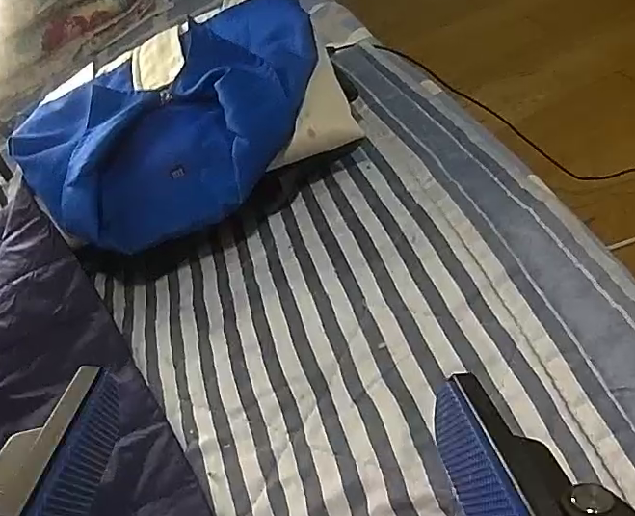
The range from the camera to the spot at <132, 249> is 435 millimetres.
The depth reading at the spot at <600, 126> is 908 millimetres.
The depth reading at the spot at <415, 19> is 1405 millimetres.
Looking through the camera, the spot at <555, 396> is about 285 millimetres away.
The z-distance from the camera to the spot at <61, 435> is 93 millimetres.
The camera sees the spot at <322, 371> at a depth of 354 millimetres.
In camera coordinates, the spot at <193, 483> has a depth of 326 millimetres.
